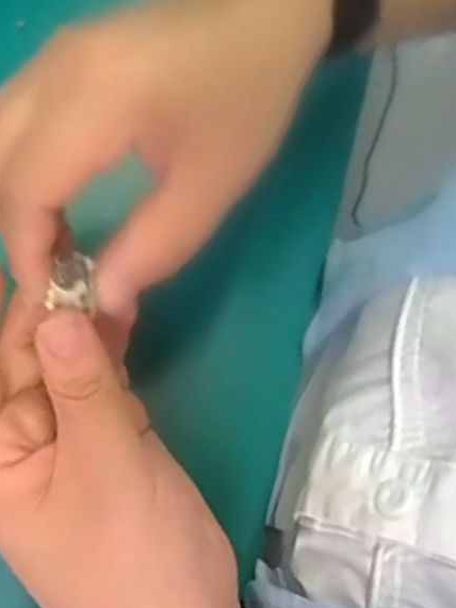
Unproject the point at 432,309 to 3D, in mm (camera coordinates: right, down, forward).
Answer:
(63, -2, 227)

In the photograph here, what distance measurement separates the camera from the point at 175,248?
204 millimetres

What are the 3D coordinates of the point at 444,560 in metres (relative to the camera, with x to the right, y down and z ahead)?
(0.054, 0.062, 0.204)

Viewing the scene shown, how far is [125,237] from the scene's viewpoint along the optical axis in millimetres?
201

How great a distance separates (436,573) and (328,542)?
0.120ft

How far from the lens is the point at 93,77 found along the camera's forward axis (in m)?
0.167

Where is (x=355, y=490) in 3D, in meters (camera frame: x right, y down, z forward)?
(0.036, 0.052, 0.229)

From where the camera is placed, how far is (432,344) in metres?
0.223

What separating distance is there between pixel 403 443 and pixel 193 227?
93 millimetres

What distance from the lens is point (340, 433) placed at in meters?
0.245

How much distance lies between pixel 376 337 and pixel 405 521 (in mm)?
93

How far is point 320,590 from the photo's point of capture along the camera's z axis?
230 millimetres

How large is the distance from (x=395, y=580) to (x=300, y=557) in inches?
1.54

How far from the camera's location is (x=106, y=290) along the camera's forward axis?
0.204m

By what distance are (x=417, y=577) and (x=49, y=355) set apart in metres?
0.116

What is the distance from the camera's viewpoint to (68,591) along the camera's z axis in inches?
8.41

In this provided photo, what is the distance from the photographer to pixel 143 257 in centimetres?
20.2
